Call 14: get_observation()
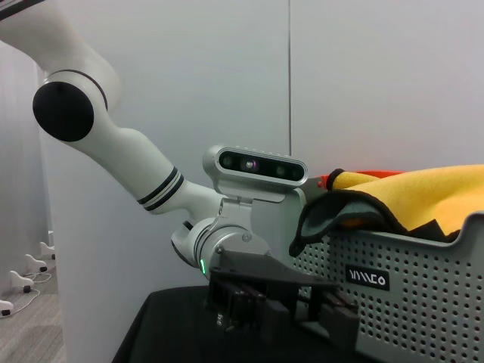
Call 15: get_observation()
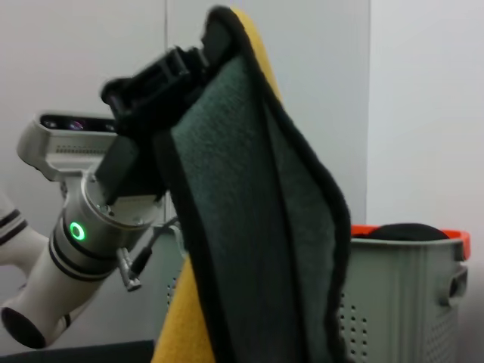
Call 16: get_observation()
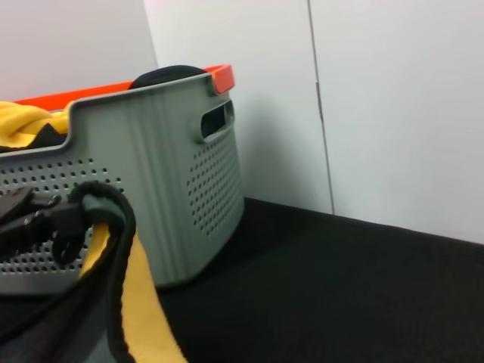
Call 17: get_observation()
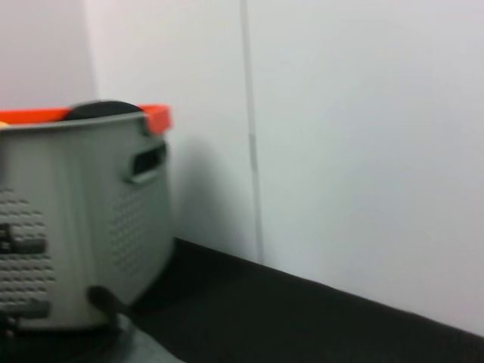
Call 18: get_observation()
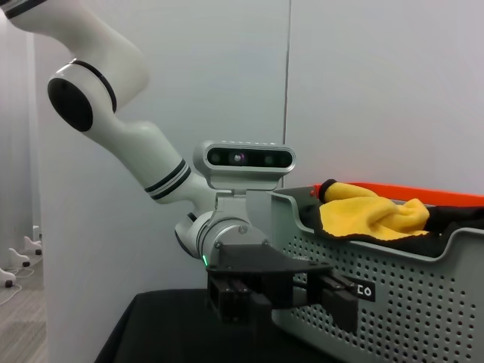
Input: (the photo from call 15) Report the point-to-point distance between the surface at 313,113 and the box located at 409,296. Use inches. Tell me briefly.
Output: Around 18.9 inches, point to point.
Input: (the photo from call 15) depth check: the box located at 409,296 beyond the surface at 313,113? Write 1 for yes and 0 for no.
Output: 0
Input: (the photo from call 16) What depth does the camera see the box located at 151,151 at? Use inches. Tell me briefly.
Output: Approximately 15.8 inches.
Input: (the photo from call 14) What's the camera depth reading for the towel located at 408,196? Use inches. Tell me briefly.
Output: Estimated at 22.3 inches.
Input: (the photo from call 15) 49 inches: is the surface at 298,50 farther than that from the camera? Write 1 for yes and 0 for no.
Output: 0
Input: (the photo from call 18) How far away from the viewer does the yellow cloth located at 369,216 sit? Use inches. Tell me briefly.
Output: 22.5 inches.
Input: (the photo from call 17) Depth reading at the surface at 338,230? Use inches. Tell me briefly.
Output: Roughly 19.2 inches from the viewpoint.
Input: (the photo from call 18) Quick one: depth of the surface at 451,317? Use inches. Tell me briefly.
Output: It's roughly 18.0 inches from the lens.
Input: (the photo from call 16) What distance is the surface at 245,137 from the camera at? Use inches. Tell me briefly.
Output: The depth is 26.2 inches.
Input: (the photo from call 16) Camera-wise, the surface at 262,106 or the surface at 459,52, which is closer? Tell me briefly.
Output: That would be the surface at 459,52.
